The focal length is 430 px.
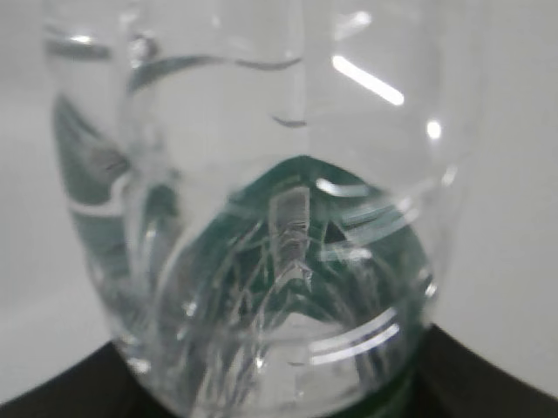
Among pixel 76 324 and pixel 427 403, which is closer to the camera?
pixel 427 403

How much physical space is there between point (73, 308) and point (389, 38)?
303mm

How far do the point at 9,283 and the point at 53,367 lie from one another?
0.069 meters

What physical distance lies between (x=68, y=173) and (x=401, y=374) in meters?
0.232

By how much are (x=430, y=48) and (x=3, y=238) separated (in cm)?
31.9

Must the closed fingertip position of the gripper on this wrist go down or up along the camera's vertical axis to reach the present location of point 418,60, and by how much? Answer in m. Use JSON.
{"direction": "up", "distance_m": 0.132}

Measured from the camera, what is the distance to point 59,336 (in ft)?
0.864

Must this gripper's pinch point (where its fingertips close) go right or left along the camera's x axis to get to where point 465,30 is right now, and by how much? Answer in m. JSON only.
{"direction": "right", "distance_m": 0.146}

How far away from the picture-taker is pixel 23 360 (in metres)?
0.238

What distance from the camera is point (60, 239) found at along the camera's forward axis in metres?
0.255

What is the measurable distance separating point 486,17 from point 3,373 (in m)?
0.401

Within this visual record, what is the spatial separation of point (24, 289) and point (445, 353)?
0.231 m

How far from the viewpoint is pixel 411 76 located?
1.136ft

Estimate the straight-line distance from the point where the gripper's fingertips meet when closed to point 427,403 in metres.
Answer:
0.063

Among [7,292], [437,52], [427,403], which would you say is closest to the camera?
[427,403]

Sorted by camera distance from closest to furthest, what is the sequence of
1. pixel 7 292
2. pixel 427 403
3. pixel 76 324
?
pixel 427 403, pixel 7 292, pixel 76 324

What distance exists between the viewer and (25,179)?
22.7 centimetres

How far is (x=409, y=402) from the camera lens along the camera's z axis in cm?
7.2

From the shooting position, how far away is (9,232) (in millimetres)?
219

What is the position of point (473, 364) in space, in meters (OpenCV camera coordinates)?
(0.033, 0.029, 0.073)

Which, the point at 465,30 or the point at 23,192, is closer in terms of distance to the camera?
the point at 23,192

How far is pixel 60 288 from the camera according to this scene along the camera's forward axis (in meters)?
0.259

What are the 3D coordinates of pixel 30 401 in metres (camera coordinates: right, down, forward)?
(-0.036, 0.030, 0.062)

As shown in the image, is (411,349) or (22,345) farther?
(22,345)

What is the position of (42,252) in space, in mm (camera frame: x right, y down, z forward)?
(-134, 34, 243)

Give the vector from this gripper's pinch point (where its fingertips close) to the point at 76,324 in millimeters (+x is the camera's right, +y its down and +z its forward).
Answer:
(-130, 59, 155)

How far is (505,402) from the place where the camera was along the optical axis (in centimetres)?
6.1
